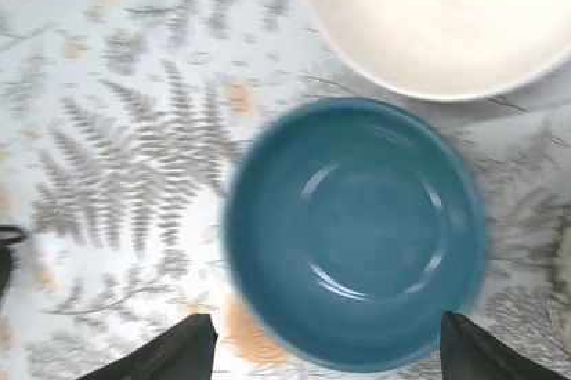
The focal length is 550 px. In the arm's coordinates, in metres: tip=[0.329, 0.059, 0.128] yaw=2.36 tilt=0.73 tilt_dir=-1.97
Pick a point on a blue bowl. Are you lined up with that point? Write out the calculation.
Blue bowl: pixel (356, 227)
Going straight down, the gripper lands at: (405, 249)
Offset right in the picture ≈ -0.025 m
Offset up in the picture ≈ 0.009 m
Picture right, in the arm's axes = (cos(yaw), sin(yaw)) = (cos(2.36), sin(2.36)) = (-0.710, 0.704)
Picture up, in the arm's axes = (-sin(yaw), cos(yaw)) = (-0.704, -0.710)
Move = offset right * picture right + offset up * picture up = -0.025 * (-0.710, 0.704) + 0.009 * (-0.704, -0.710) = (0.011, -0.024) m
New position = tip + move = (0.329, 0.059) + (0.011, -0.024) = (0.340, 0.035) m
Distance to move = sqrt(0.011^2 + (-0.024)^2) = 0.026 m
Lined up (within 0.02 m)? 0.026 >= 0.02, so no
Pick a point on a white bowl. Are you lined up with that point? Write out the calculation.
White bowl: pixel (445, 7)
Going straight down, the gripper lands at: (405, 249)
Offset right in the picture ≈ 0.014 m
Offset up in the picture ≈ 0.107 m
Picture right, in the arm's axes = (cos(yaw), sin(yaw)) = (cos(2.36), sin(2.36)) = (-0.710, 0.704)
Picture up, in the arm's axes = (-sin(yaw), cos(yaw)) = (-0.704, -0.710)
Move = offset right * picture right + offset up * picture up = 0.014 * (-0.710, 0.704) + 0.107 * (-0.704, -0.710) = (-0.085, -0.066) m
New position = tip + move = (0.329, 0.059) + (-0.085, -0.066) = (0.244, -0.007) m
Distance to move = sqrt((-0.085)^2 + (-0.066)^2) = 0.108 m
Lined up (within 0.02 m)? 0.108 >= 0.02, so no
